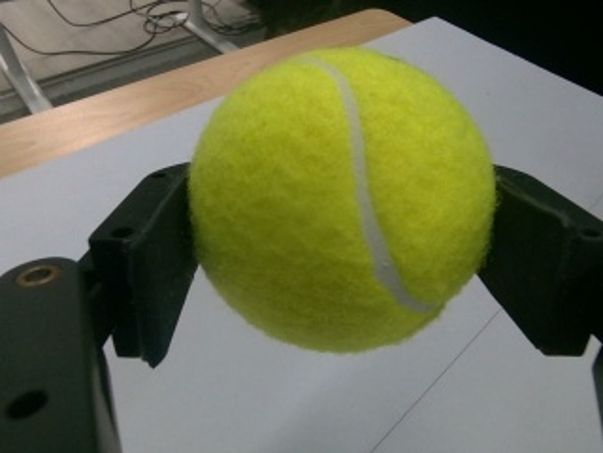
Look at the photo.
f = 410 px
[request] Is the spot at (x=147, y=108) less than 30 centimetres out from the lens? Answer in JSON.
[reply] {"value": false}
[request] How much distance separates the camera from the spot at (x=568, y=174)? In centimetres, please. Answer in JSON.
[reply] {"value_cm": 36.0}
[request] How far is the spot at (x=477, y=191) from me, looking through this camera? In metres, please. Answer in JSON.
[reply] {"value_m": 0.067}
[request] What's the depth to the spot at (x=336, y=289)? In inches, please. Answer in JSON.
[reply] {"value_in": 2.5}
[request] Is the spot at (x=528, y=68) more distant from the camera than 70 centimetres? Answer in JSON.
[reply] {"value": false}
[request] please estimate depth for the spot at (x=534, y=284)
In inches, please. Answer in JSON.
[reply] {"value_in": 3.2}
